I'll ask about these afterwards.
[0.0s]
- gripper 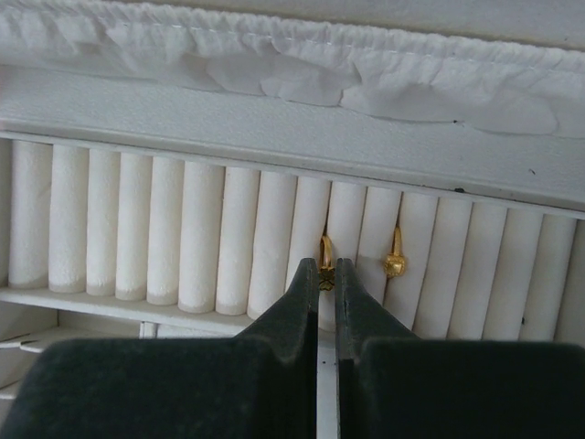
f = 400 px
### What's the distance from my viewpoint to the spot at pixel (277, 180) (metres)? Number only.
0.151

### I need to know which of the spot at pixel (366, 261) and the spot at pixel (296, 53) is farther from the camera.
spot at pixel (366, 261)

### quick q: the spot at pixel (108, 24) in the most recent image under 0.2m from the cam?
Yep.

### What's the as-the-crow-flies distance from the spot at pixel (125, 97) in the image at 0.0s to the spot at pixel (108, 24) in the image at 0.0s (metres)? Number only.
0.047

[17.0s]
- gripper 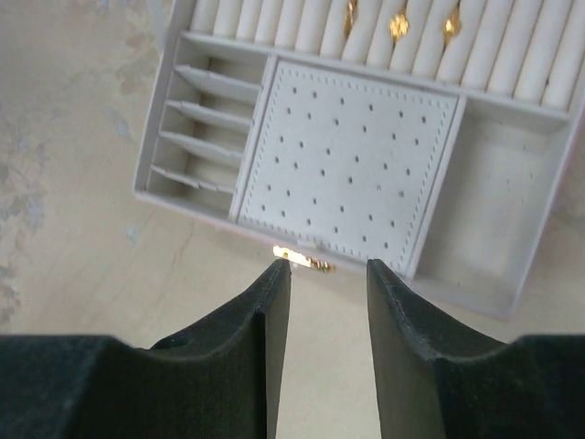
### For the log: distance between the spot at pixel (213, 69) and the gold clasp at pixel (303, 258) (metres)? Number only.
0.136

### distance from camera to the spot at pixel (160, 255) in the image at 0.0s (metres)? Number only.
0.160

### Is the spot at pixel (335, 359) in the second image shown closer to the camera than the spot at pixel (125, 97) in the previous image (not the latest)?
Nope.

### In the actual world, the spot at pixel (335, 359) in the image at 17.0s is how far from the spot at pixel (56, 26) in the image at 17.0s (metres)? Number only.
0.376

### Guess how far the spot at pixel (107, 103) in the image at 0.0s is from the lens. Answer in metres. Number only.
0.144

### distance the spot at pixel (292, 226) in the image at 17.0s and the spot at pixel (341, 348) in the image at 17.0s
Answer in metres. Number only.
0.123

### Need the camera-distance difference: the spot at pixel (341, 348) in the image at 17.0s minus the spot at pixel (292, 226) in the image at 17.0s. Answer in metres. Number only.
0.071

